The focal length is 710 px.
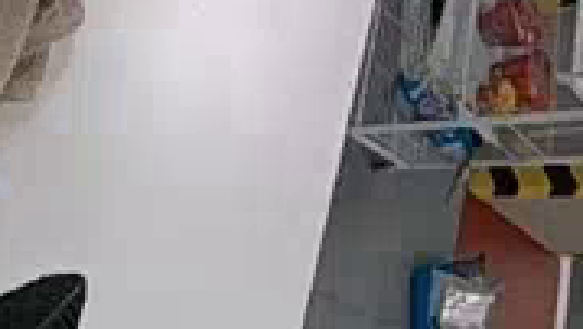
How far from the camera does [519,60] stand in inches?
60.63

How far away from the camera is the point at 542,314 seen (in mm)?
2657

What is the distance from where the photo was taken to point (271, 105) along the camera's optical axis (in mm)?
455

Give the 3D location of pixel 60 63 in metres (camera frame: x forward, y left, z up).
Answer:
(0.351, 0.111, 0.050)

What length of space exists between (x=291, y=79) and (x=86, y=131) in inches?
6.02

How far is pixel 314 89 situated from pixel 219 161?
0.097m

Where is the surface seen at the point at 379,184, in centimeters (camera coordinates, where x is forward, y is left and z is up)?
(191.0, -24.1, -5.0)

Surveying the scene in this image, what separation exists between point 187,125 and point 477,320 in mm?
1766

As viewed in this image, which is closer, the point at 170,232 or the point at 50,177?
the point at 50,177

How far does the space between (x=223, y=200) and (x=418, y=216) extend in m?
1.677

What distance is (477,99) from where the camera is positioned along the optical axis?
1.537 m

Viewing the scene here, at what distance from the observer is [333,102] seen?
49.6 centimetres

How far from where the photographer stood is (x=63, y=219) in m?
0.352

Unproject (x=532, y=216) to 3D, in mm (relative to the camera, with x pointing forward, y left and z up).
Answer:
(2375, -827, -178)

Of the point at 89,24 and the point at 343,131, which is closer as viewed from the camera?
the point at 89,24

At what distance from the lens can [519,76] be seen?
1530 mm

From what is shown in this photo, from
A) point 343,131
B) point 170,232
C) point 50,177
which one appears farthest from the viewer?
point 343,131

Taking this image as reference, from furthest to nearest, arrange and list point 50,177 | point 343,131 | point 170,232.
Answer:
1. point 343,131
2. point 170,232
3. point 50,177

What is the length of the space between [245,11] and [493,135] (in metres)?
1.190

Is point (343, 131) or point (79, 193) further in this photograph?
point (343, 131)

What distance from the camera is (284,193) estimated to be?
1.511ft

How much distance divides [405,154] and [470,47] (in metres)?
0.411

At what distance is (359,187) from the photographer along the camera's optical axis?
6.050ft
